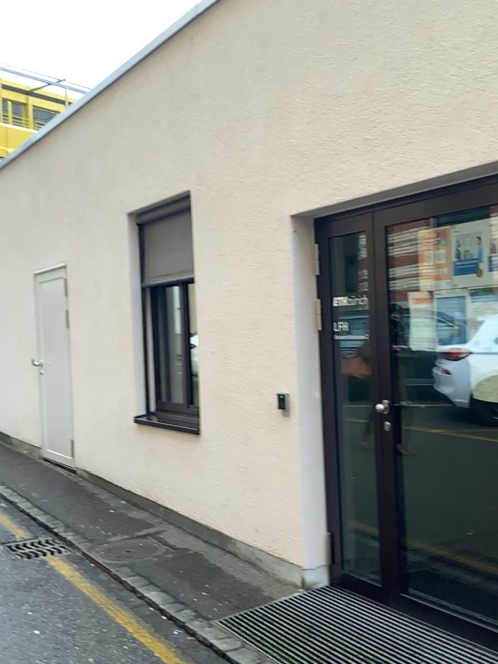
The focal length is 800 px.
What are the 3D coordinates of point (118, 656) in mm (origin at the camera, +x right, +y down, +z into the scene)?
(-625, 1551, 3829)

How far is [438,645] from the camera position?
3.71 m

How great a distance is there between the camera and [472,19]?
133 inches

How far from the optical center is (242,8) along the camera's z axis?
16.0 feet

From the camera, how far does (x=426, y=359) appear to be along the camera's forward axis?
157 inches

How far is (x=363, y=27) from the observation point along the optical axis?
3.97m

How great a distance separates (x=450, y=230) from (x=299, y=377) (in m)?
1.32

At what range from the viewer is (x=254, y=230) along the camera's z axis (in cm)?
489

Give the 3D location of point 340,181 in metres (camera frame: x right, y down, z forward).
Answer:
(0.47, -0.78, 4.16)

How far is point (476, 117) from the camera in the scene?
3.38m

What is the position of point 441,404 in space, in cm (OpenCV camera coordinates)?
(93, 35, 391)

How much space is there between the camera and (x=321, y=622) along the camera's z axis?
13.5 ft

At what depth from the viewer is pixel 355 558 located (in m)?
4.52
